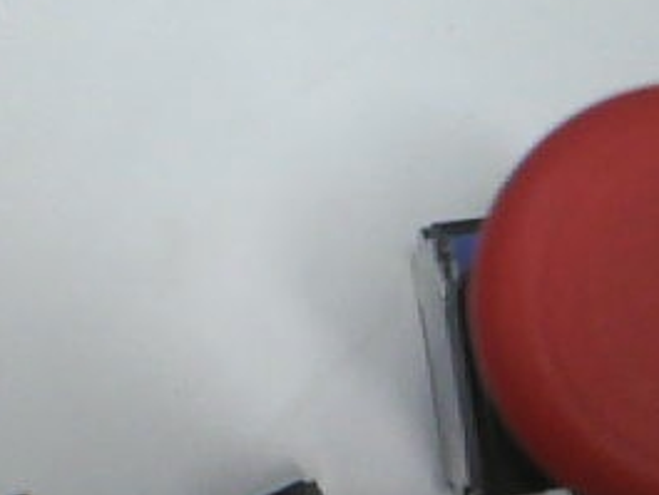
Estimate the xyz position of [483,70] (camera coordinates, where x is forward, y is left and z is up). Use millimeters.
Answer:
(180, -23, 26)

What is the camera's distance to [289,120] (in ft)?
0.585

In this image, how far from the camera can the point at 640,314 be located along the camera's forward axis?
100mm

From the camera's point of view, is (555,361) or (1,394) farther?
(1,394)

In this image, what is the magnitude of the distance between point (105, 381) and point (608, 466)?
0.092m

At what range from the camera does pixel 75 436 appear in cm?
17.1

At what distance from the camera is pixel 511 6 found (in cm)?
18.2

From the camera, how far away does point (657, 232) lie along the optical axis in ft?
0.330

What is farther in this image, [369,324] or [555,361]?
[369,324]

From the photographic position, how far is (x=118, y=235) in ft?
0.575

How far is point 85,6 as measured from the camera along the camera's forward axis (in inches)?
7.06

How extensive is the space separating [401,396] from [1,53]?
7.6cm

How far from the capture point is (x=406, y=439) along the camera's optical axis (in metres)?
0.173

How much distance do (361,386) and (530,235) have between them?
3.04 inches

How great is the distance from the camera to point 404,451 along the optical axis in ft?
0.566

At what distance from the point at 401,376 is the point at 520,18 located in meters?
0.056

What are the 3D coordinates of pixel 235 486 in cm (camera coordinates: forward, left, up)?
(17.1, 1.3, -3.4)

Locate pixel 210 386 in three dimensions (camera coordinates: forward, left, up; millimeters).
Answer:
(173, 17, -20)

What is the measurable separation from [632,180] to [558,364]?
16 millimetres

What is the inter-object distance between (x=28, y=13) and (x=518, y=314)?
0.107 m
